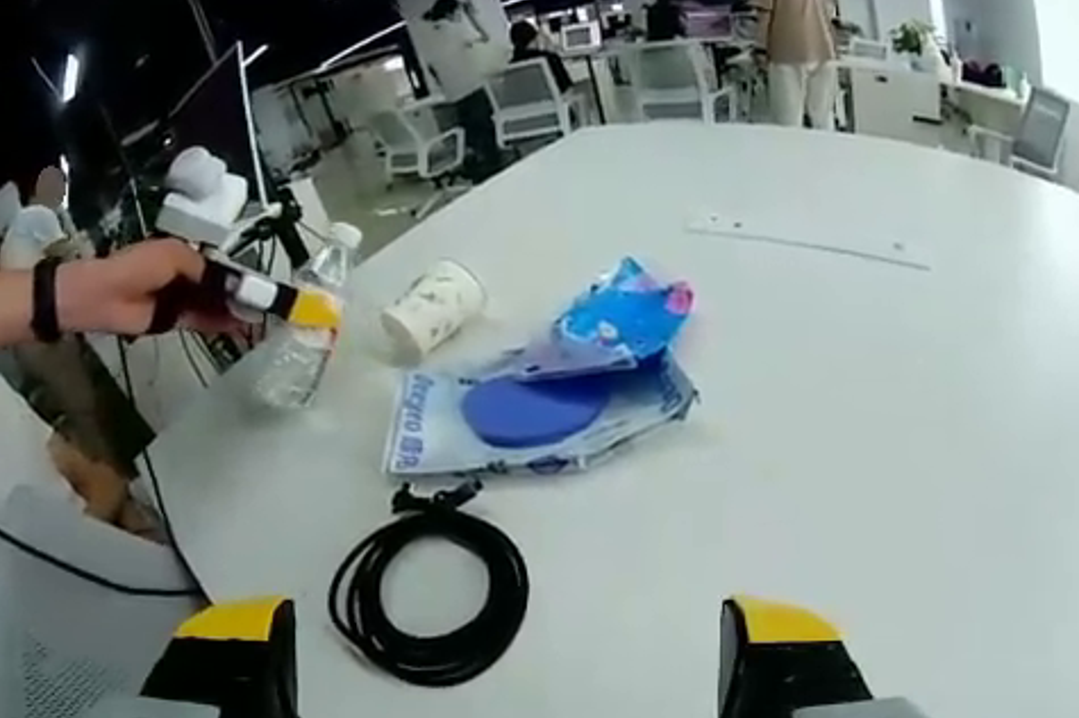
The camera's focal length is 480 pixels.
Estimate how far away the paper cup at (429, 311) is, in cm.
42.4
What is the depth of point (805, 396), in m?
0.272
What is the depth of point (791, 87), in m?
1.758
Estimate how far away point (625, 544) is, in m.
0.240
